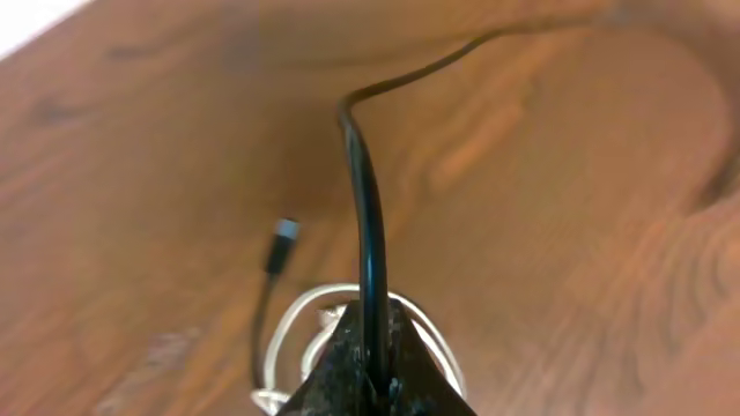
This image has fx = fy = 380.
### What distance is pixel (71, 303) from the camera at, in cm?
26.2 cm

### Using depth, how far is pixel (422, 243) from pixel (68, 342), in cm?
25.3 cm

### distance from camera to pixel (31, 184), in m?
0.288 m

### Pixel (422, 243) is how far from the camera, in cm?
26.0 cm

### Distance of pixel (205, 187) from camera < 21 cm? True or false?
false

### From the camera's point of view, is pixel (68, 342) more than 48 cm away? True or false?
false

